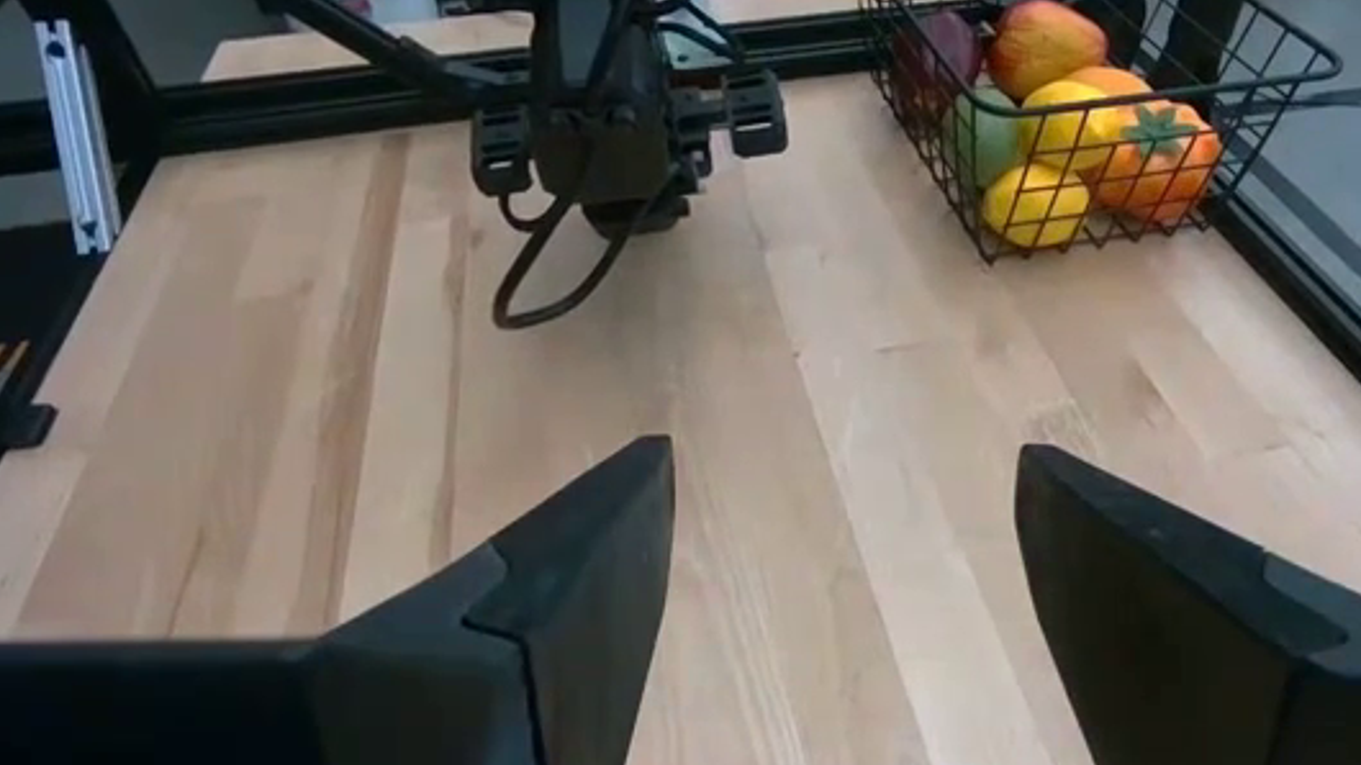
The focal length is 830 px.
The lemon at (x=1036, y=201) is approximately 2.3in in width.
The lemon at (x=1036, y=201) sits 19.9in from the camera.
